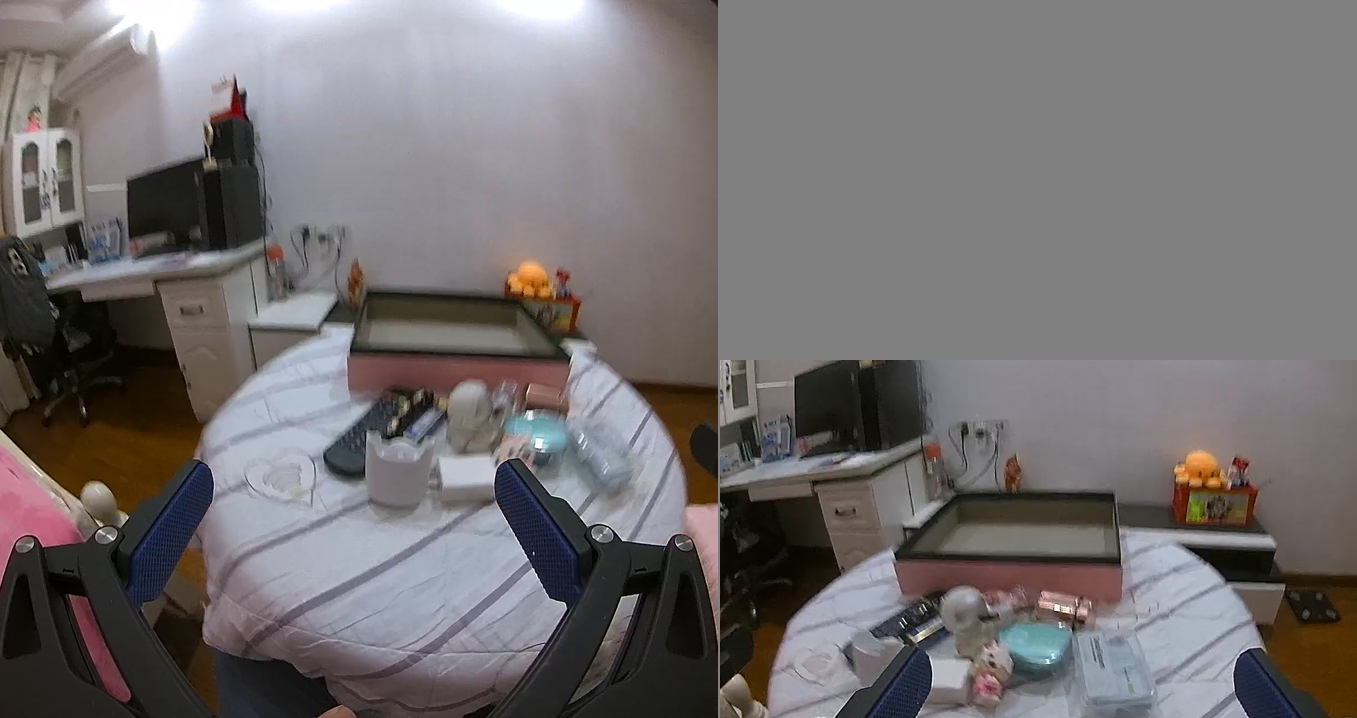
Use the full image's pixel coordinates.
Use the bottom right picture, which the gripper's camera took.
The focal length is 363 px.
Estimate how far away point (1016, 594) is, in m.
0.355
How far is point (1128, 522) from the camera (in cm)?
141.6
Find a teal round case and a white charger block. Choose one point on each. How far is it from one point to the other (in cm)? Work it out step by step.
Teal round case: pixel (1036, 646), depth ≈ 31.0 cm
White charger block: pixel (947, 678), depth ≈ 28.2 cm
Gap across the image ≈ 7.9 cm
Depth gap = 31.0 − 28.2 = 2.8 cm
Distance = √(gap across the image² + depth gap²) = √(7.9² + 2.8²) = 8.4 cm
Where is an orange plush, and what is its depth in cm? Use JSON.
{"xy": [1199, 470], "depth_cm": 132.0}
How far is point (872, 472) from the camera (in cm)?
113.3
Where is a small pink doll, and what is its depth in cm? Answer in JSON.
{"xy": [987, 673], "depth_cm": 28.0}
